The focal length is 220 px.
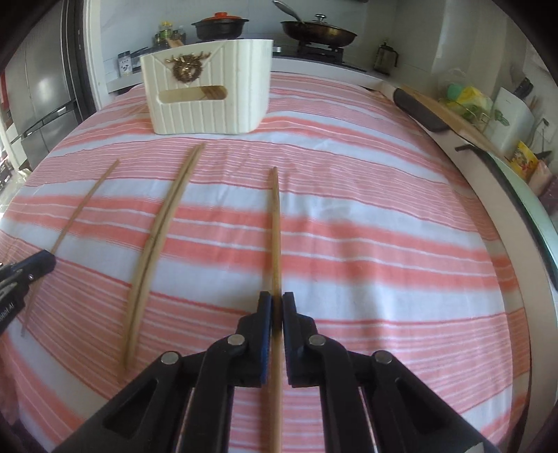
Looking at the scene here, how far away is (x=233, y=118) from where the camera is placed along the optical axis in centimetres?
22.4

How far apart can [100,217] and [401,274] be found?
10.58 inches

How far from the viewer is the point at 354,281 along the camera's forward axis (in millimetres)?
138

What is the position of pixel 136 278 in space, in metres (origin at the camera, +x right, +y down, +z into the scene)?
(-0.096, 0.026, 0.124)

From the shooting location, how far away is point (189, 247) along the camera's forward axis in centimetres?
14.5

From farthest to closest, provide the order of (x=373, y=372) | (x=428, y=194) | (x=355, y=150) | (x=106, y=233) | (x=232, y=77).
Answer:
(x=355, y=150) > (x=428, y=194) > (x=232, y=77) > (x=106, y=233) > (x=373, y=372)

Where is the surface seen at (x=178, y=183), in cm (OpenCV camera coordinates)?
(-9.1, -5.4, 18.0)

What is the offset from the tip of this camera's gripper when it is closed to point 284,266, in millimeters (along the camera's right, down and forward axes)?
(5, -19, 13)

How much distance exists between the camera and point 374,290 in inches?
5.27

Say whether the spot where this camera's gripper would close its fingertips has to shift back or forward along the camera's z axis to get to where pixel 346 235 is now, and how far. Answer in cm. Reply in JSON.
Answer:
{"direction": "forward", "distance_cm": 3.2}

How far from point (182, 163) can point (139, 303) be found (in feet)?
0.497

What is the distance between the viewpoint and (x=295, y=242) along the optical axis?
155 millimetres

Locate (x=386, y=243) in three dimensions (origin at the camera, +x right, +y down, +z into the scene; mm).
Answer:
(91, 2, 159)

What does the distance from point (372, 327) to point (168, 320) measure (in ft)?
0.418

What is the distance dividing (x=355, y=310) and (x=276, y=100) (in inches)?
14.25

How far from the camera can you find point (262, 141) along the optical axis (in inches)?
9.20

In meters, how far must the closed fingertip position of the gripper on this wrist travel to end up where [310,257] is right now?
0.039

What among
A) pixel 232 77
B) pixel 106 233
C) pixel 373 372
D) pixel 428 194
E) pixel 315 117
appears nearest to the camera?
pixel 373 372

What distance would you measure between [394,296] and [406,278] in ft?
0.070

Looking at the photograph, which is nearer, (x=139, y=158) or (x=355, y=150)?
(x=139, y=158)

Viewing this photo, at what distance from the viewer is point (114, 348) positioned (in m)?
0.095

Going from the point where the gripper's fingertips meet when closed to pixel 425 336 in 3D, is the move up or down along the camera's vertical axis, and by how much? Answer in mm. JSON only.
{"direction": "down", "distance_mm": 32}

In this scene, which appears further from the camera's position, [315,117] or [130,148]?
[315,117]

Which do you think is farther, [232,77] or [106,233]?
[232,77]

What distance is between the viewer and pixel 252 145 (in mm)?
228

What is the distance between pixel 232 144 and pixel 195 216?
0.372 ft

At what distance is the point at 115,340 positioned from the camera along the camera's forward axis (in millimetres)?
98
